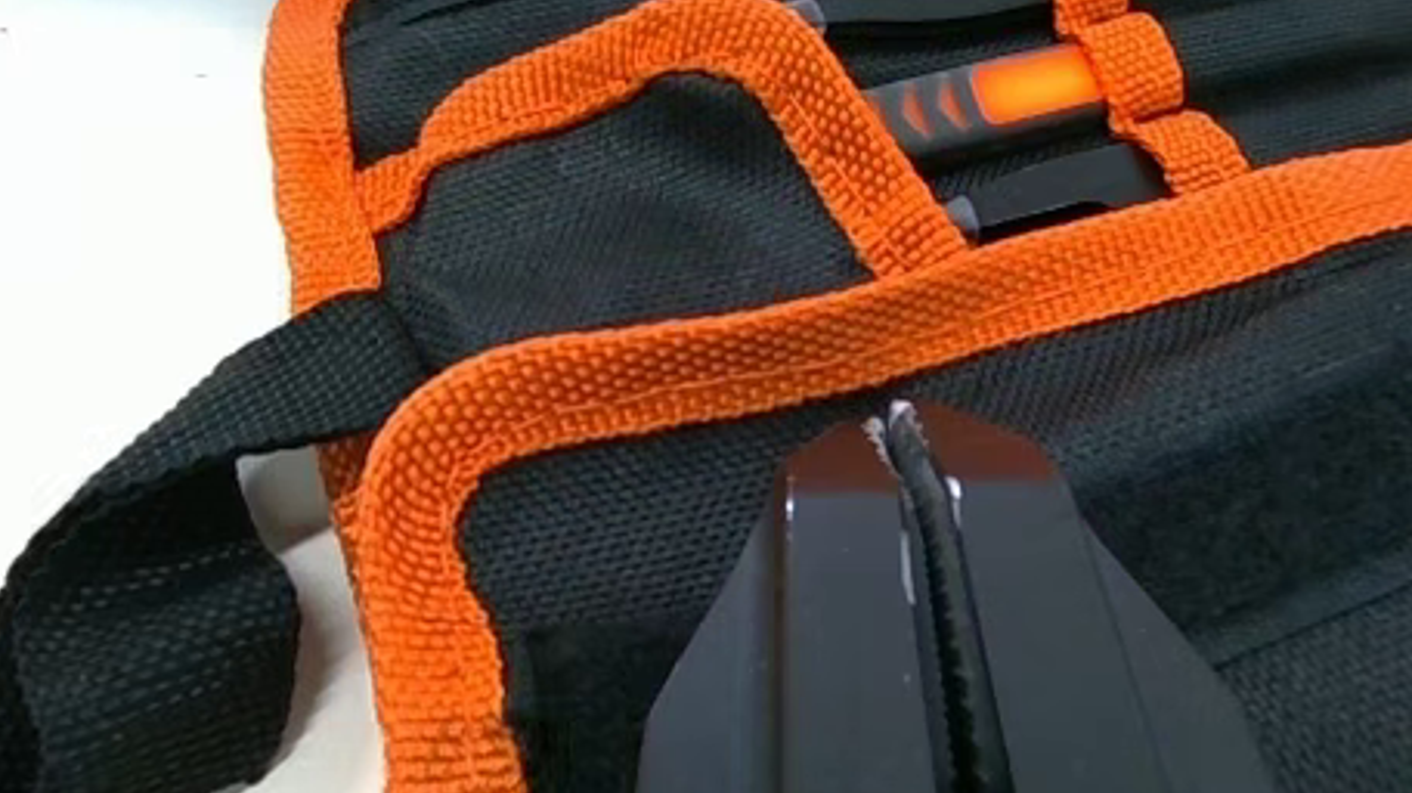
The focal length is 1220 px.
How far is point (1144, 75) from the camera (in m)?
0.150
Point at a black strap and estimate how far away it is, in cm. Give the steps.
Position in the image: (131, 692)
Endpoints: (48, 527), (295, 626)
Span in the image = sqrt((295 - 48)^2 + (626 - 527)^2) = 266 px
Physical span: about 2.4 cm
Depth = focal length * physical span / span in the image = 1220 * 2.4 / 266 = 11.0 cm
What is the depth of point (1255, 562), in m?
0.105
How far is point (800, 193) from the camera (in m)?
0.135
